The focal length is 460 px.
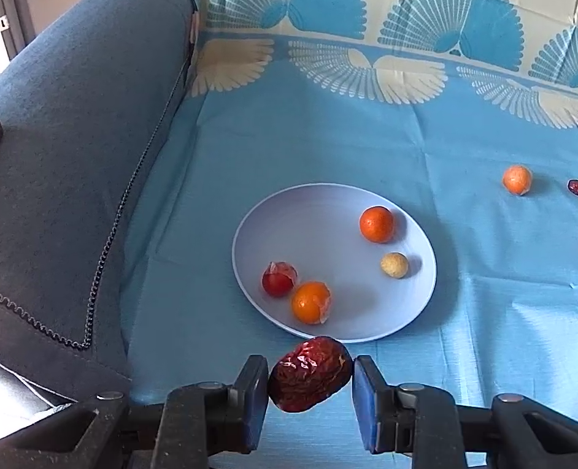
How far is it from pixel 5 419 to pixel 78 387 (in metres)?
0.117

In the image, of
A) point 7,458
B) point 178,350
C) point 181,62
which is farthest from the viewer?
point 181,62

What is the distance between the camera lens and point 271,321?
376 millimetres

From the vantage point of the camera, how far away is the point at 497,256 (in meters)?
0.468

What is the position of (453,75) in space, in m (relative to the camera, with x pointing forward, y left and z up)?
(0.722, -0.280, 0.278)

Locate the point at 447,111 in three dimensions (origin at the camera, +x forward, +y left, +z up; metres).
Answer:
(0.655, -0.241, 0.191)

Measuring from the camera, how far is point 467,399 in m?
0.355

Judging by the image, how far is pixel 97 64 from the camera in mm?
441

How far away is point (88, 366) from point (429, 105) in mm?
591

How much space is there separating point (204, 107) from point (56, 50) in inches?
9.48

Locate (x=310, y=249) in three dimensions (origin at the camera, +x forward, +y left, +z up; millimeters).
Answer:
(457, -22, -15)

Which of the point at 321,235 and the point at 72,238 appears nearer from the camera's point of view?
the point at 72,238

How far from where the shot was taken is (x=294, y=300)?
393mm

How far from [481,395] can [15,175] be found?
16.77 inches

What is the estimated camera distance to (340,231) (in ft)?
1.556

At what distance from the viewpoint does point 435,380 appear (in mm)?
371

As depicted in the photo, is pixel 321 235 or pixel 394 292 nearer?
pixel 394 292

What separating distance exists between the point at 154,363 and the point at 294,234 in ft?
0.634

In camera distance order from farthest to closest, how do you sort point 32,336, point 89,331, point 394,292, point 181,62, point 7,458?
1. point 181,62
2. point 394,292
3. point 89,331
4. point 32,336
5. point 7,458

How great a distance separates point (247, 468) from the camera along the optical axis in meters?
0.323

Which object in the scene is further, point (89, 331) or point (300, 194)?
point (300, 194)

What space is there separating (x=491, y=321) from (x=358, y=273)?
140 mm

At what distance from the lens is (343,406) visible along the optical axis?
0.355m
